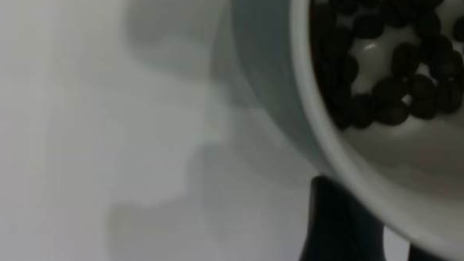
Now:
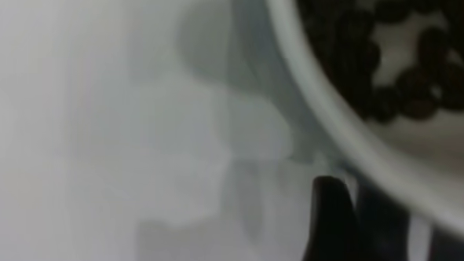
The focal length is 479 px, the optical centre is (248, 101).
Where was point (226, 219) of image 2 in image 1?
out of view
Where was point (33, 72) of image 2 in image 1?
out of view
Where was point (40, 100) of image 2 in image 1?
out of view
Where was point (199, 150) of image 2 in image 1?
out of view
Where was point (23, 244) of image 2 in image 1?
out of view
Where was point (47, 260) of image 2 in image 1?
out of view
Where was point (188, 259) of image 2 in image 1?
out of view
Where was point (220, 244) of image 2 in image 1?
out of view
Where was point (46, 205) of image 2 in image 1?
out of view
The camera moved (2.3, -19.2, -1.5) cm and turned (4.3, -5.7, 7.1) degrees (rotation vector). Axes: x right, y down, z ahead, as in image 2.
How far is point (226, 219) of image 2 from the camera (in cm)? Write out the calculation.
Match in image 1: out of view, so can't triangulate
Estimated depth ≈ 16.2 cm
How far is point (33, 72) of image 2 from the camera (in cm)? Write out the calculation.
Match in image 1: out of view, so can't triangulate
Estimated depth ≈ 15.9 cm
